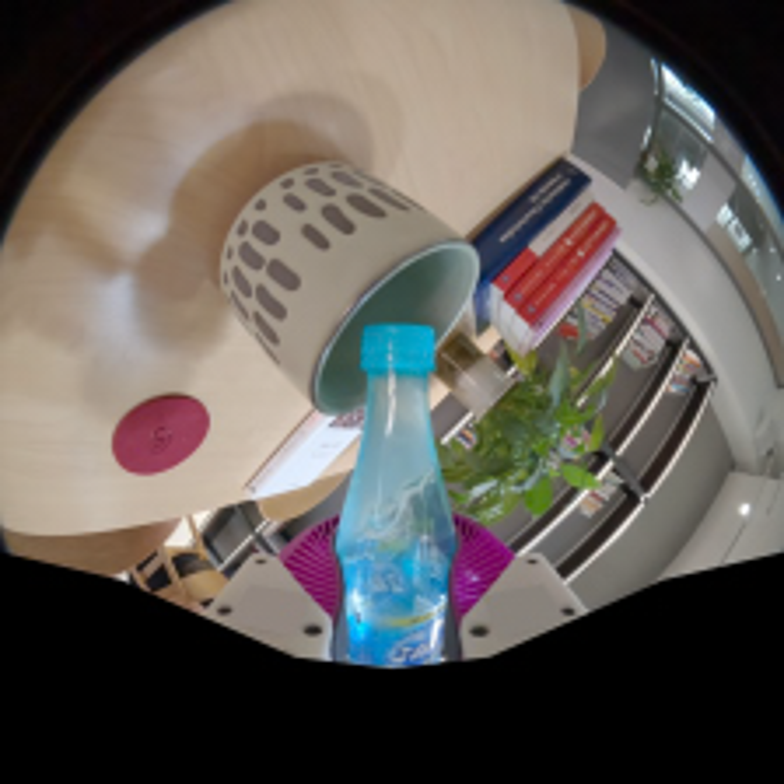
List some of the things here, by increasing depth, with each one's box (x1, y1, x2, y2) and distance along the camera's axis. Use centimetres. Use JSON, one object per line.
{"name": "white spotted pot", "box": [220, 161, 480, 413], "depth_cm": 8.8}
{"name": "red round coaster", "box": [112, 396, 210, 476], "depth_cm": 17.1}
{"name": "dark blue book", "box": [472, 161, 592, 329], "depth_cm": 26.7}
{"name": "red book", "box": [508, 203, 606, 308], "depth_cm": 27.8}
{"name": "red book", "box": [518, 214, 616, 326], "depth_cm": 28.0}
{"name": "wooden chair", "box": [130, 514, 228, 612], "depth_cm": 103.3}

